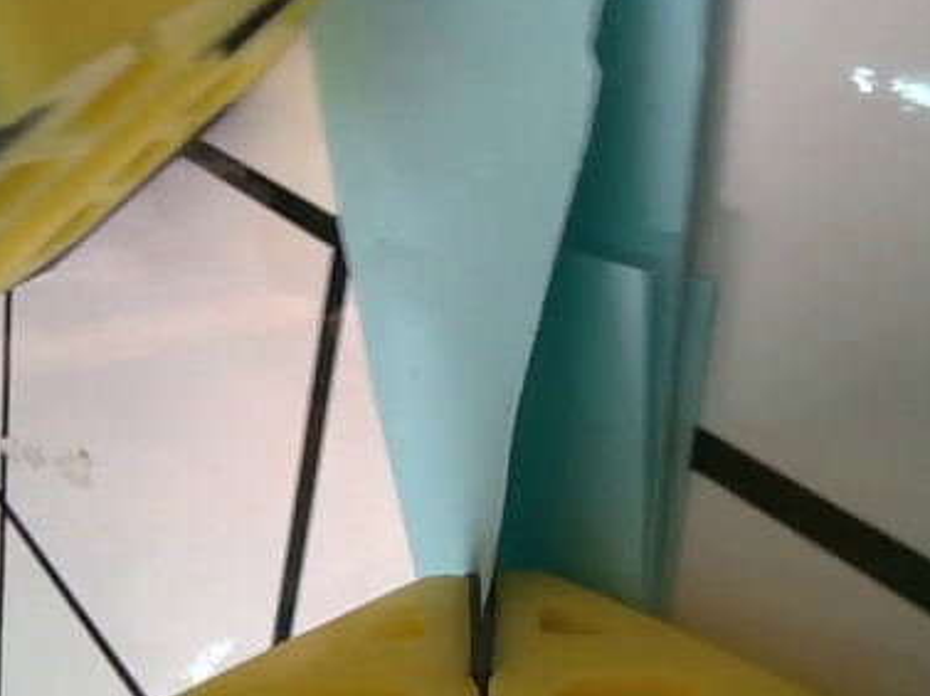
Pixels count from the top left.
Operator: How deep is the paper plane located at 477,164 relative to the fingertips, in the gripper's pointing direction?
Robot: About 1.7 cm.
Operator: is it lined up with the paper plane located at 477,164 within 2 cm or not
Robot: no
